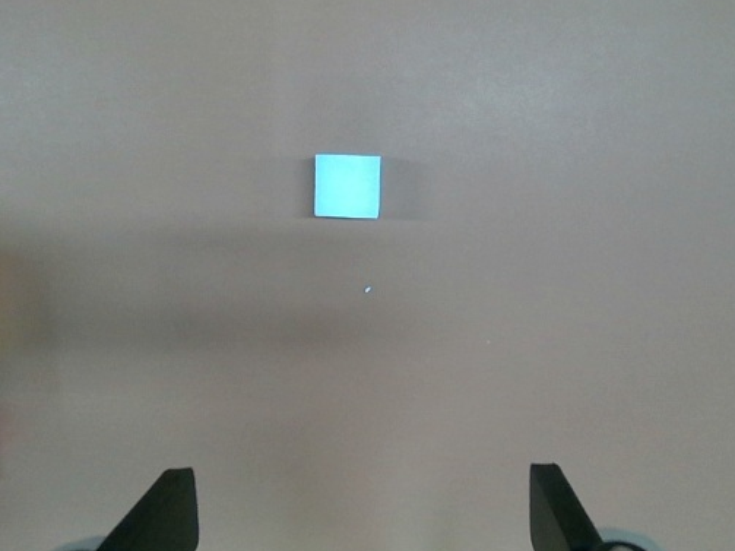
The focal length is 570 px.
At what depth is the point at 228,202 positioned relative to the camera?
1.982ft

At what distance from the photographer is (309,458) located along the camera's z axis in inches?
26.17

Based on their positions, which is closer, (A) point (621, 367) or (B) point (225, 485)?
(A) point (621, 367)

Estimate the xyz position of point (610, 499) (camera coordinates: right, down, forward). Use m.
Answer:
(0.290, 0.268, 0.659)

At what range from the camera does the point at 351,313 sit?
624 mm

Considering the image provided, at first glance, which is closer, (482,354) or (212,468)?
(482,354)

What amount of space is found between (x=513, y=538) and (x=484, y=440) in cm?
13.7

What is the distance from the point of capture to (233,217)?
0.607 metres

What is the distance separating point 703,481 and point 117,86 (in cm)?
78.9

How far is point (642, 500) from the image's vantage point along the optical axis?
658mm

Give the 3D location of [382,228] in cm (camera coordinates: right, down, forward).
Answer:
(1.6, -5.0, 60.2)

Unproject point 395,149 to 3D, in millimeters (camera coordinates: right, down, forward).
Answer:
(29, -130, 584)

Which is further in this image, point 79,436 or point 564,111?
point 79,436

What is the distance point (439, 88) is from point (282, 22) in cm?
16.8

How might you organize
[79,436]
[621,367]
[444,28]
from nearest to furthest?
[444,28] → [621,367] → [79,436]

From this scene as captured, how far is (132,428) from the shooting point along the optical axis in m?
0.667

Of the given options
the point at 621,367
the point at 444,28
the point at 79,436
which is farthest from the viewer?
the point at 79,436

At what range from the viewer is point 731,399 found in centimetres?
62.5

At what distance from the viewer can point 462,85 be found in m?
0.567

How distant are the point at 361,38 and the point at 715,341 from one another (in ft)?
1.660

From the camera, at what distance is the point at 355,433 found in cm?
65.5

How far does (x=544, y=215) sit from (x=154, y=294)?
43.0 centimetres

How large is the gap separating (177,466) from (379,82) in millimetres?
491
